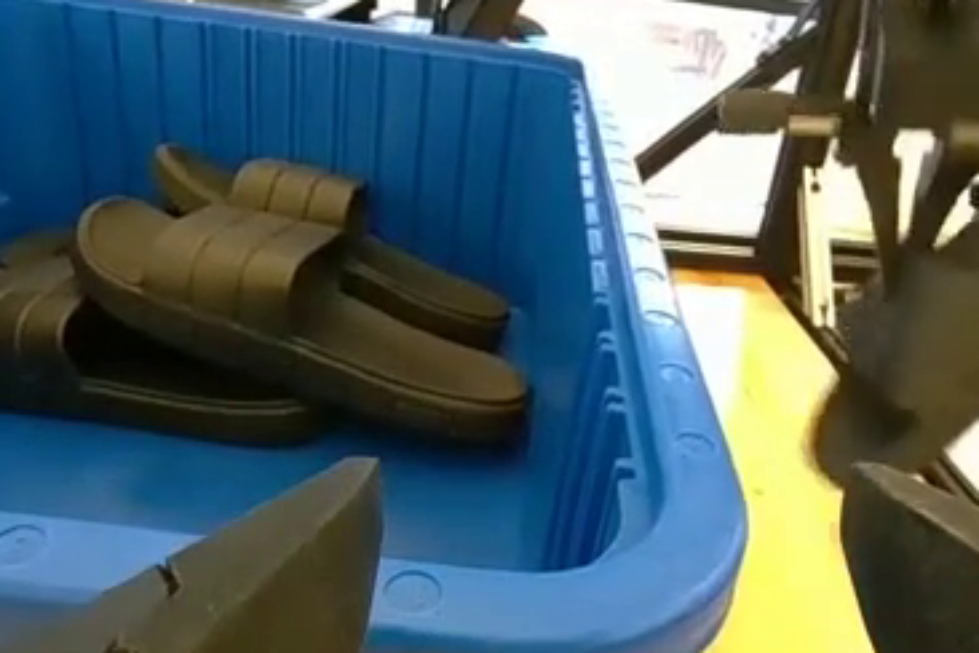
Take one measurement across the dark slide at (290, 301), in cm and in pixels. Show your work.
Actual size ≈ 25.8 cm
Endpoints: (80, 220), (526, 394)
Size in the image = √((526 - 80)² + (394 - 220)²) = 479 px
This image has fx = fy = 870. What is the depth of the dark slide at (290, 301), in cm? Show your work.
Depth = focal length × actual size / size in the image = 870 × 25.8 / 479 = 46.9 cm
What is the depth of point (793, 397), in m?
0.680
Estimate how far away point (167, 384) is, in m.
0.470
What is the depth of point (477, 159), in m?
0.583
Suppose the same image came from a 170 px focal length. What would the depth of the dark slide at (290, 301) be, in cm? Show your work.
Depth = focal length × actual size / size in the image = 170 × 25.8 / 479 = 9.2 cm
